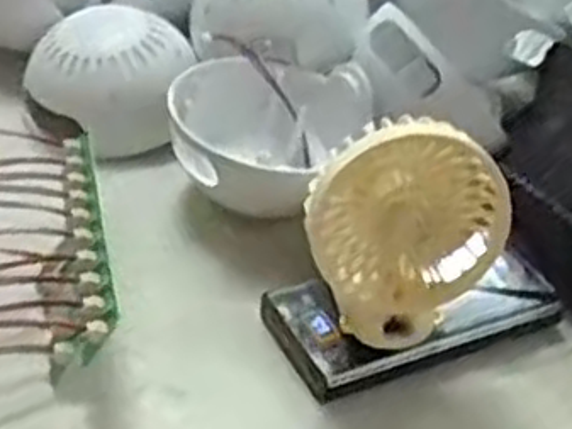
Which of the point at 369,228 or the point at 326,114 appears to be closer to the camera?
the point at 369,228

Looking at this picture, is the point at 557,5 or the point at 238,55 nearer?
the point at 238,55

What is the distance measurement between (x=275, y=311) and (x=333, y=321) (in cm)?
3.0

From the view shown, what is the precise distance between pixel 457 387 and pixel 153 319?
15.6 cm

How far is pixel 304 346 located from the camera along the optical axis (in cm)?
50.3

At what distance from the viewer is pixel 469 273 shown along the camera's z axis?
0.467m

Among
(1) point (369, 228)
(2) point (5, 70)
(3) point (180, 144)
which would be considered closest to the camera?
(1) point (369, 228)

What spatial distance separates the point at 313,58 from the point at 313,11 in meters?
0.028

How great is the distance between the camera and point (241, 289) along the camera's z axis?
0.543 m

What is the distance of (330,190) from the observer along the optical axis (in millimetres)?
444

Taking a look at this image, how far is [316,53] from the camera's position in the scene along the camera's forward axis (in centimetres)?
61.1

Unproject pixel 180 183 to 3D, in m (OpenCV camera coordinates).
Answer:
(-0.061, -0.018, 0.592)

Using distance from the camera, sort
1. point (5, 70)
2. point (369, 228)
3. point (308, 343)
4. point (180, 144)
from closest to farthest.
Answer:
1. point (369, 228)
2. point (308, 343)
3. point (180, 144)
4. point (5, 70)

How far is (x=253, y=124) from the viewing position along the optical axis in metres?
0.611

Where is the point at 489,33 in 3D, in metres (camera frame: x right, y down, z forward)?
(0.128, -0.115, 0.645)

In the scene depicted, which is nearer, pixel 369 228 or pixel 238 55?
pixel 369 228

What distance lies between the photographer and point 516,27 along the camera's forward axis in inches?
25.14

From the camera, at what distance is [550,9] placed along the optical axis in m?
0.717

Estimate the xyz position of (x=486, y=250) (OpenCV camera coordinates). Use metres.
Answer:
(0.089, 0.016, 0.456)

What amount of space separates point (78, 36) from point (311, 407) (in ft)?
0.908

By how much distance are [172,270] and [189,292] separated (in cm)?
1.8

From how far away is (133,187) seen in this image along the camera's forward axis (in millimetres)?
583

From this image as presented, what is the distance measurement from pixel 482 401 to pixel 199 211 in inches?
7.54
